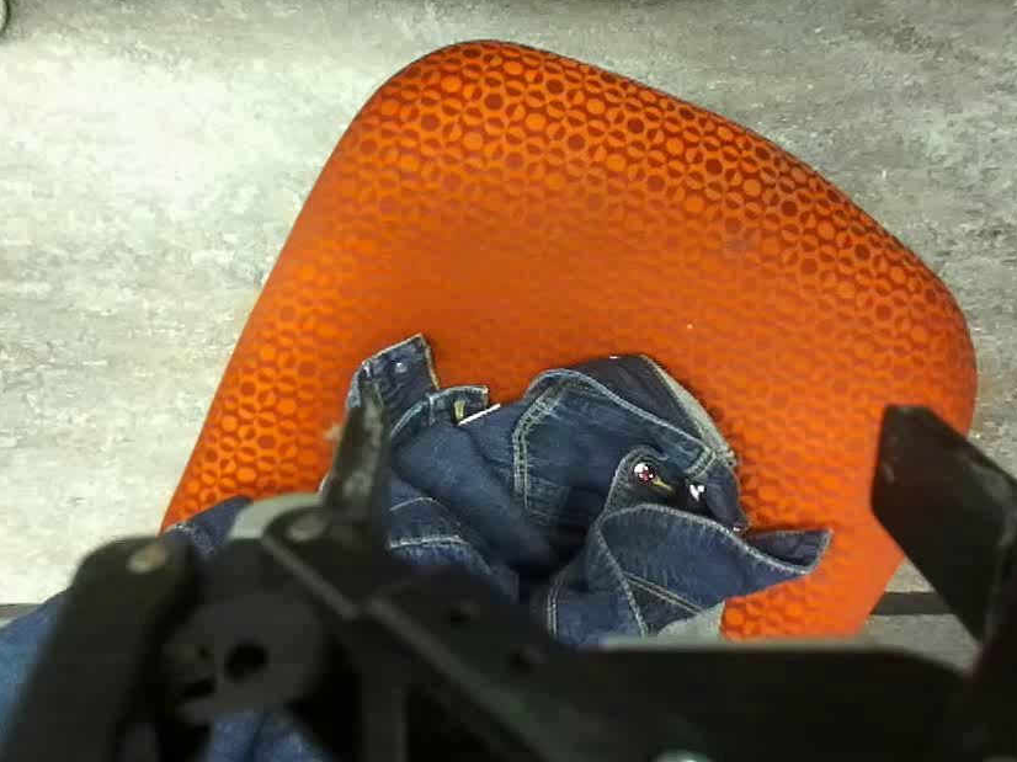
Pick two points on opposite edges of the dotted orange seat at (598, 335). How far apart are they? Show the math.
Actual size ≈ 50.7 cm
Endpoints: (273, 270), (972, 410)
Size in pixels = √((972 − 273)² + (410 − 270)²) = 713 px
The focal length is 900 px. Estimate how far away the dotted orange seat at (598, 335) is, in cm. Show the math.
Distance from the camera = focal length × actual size / size in pixels = 900 × 50.7 / 713 = 64.0 cm
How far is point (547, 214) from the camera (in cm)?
60.7
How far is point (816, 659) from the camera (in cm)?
9.4
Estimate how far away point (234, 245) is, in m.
1.216
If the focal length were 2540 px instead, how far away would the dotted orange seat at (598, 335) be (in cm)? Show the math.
Distance from the camera = focal length × actual size / size in pixels = 2540 × 50.7 / 713 = 180.6 cm
